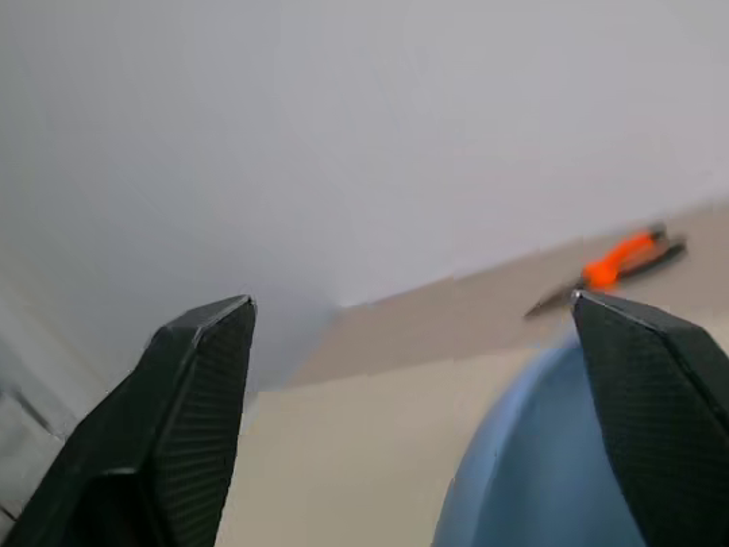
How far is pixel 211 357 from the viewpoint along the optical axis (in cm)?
7.6

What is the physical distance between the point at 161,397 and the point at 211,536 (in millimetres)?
24

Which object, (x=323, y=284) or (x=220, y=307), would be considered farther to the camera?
(x=323, y=284)

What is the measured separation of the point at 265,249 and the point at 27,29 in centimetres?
49.5

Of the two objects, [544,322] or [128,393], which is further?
[544,322]

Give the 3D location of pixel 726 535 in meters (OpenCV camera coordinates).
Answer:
(0.043, 0.031, 0.062)

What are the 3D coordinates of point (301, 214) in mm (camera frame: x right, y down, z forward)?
(-93, -88, 793)

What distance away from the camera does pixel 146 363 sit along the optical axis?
0.225 ft

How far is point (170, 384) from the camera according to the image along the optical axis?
65mm

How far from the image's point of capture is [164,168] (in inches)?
33.41

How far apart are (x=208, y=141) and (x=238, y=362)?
764mm

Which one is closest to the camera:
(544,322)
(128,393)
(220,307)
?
(128,393)

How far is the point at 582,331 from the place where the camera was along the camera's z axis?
0.327ft

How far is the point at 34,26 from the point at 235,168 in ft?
1.258

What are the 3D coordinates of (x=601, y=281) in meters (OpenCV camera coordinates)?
(0.211, 0.007, 0.476)

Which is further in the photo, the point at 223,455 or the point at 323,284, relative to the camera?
the point at 323,284

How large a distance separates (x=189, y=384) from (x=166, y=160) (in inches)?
33.33

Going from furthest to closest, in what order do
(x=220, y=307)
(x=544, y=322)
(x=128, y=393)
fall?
(x=544, y=322)
(x=220, y=307)
(x=128, y=393)

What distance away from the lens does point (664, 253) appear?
451 mm

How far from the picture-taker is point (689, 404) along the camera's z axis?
0.219 ft

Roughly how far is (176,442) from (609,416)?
69mm

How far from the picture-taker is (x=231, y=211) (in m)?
0.842

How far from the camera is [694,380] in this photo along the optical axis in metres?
0.067
